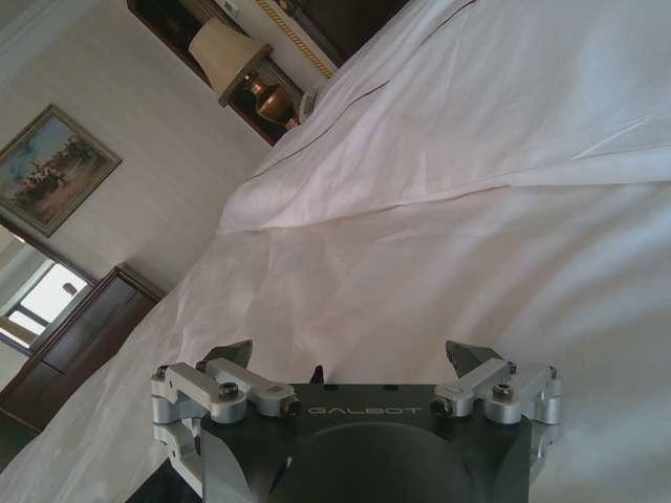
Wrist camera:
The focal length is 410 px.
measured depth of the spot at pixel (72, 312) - 269 centimeters
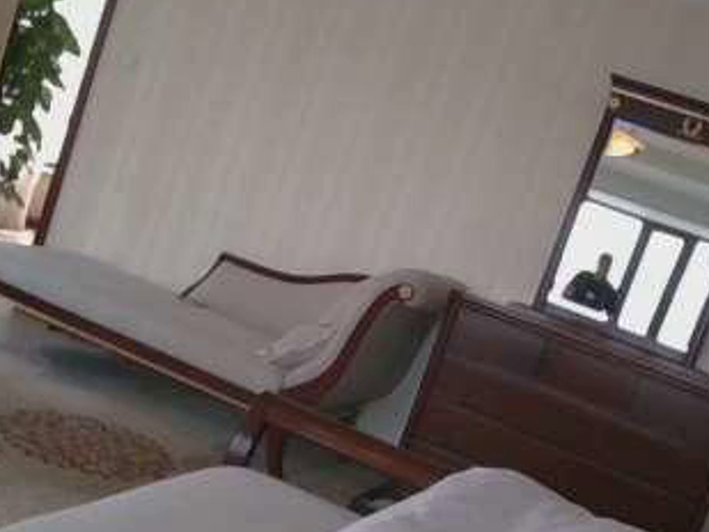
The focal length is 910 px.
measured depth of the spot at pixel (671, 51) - 355 centimeters
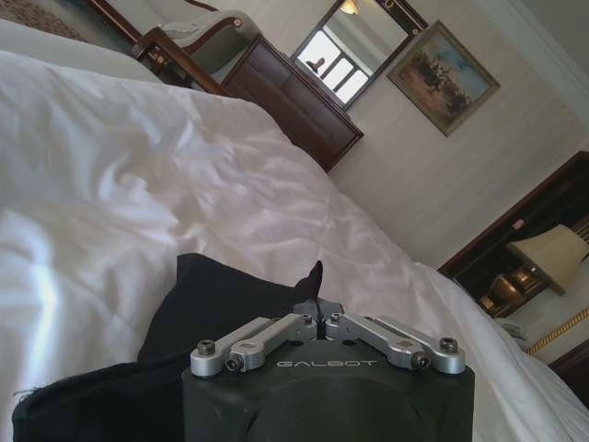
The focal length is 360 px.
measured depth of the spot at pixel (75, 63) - 100 centimeters
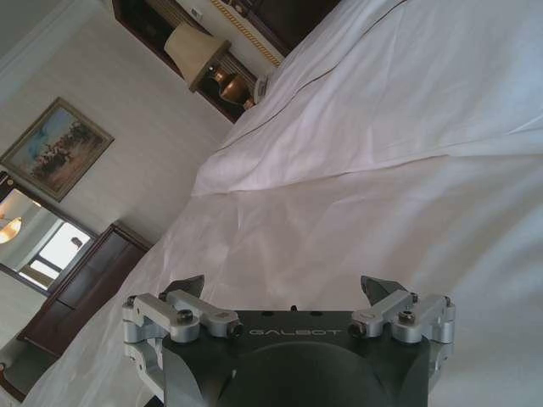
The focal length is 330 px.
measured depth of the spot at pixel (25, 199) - 297 centimeters
